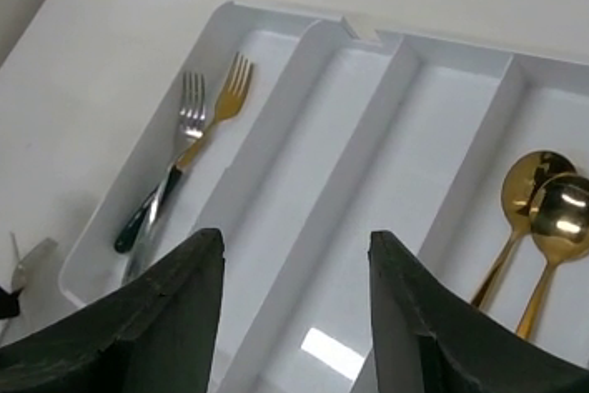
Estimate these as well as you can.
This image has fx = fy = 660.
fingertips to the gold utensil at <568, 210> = 23.9 centimetres
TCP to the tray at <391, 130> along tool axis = 22.4 centimetres
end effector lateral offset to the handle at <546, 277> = 12.9 centimetres right
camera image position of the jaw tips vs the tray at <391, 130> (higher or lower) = lower
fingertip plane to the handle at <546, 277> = 9.9 centimetres
